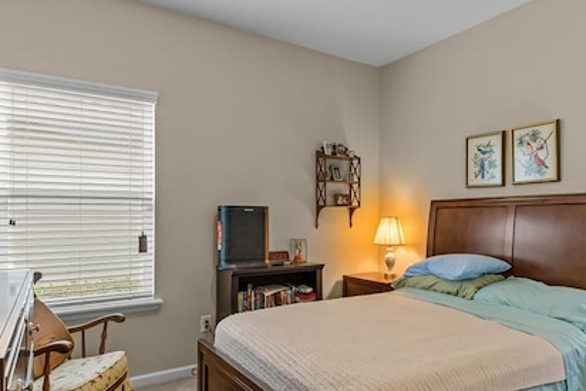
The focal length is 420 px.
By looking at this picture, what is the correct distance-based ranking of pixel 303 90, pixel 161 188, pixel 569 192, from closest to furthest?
pixel 569 192 < pixel 161 188 < pixel 303 90

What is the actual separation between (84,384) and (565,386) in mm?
2434

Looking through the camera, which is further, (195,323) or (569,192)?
(195,323)

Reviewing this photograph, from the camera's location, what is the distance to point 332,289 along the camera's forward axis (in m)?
4.19

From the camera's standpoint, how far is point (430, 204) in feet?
12.7

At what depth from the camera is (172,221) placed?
134 inches

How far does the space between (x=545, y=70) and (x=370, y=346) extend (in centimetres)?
248

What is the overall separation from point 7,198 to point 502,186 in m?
3.54

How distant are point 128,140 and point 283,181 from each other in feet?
4.36

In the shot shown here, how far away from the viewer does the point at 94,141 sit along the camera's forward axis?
3.18m

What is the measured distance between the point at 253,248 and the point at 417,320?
5.42 feet

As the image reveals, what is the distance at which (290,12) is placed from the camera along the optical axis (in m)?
3.40

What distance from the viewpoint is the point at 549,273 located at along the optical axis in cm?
274

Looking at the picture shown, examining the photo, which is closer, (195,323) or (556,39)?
(556,39)

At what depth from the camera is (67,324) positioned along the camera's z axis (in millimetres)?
3021

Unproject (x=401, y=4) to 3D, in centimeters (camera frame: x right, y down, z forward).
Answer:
(84, -145, 322)

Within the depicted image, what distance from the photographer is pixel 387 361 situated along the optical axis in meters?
1.66

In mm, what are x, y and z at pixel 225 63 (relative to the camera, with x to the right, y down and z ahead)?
(-553, -1110, 3690)

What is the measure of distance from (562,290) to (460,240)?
3.38ft

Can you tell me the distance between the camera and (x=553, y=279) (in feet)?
8.90

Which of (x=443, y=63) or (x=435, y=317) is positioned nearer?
(x=435, y=317)

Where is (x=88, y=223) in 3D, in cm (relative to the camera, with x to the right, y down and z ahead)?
(-144, 21, 314)

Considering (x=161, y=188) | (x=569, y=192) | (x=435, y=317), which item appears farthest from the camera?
(x=161, y=188)
